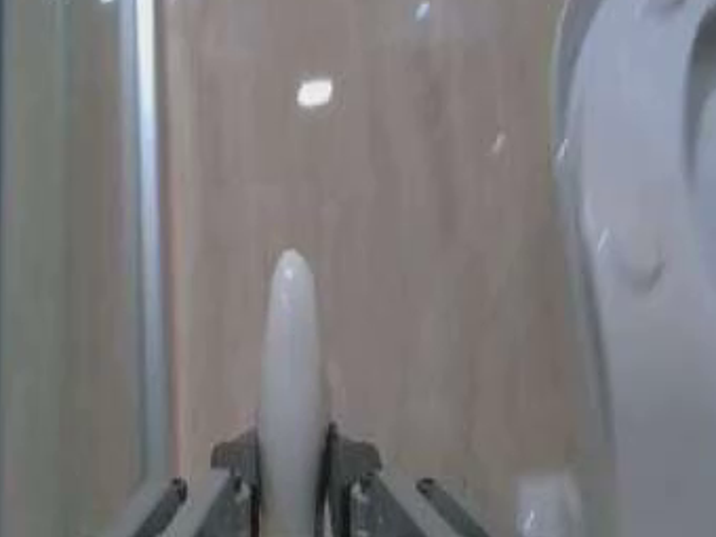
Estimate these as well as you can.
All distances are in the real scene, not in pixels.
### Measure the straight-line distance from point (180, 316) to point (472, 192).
0.388 m

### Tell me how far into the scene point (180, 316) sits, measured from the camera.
0.845 m

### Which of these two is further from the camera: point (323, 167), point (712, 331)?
point (323, 167)

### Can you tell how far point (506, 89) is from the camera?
0.908 m

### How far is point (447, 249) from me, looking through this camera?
0.870 m

